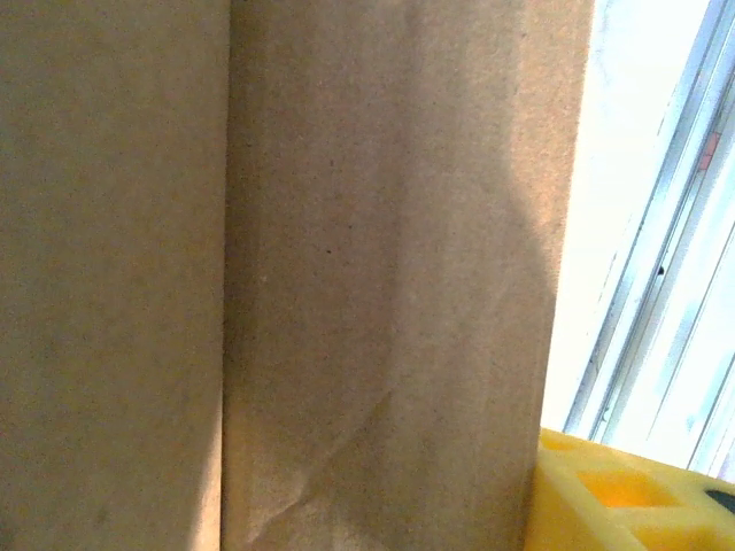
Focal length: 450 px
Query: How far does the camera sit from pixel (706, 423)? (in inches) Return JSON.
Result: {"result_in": 9.7}
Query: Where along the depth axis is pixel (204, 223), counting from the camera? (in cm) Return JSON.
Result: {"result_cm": 5.7}
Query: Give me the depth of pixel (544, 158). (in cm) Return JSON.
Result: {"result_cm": 5.9}
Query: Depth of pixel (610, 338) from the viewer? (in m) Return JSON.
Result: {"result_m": 0.238}
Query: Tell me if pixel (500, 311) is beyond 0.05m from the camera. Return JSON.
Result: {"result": true}
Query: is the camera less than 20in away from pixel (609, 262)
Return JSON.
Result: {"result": true}
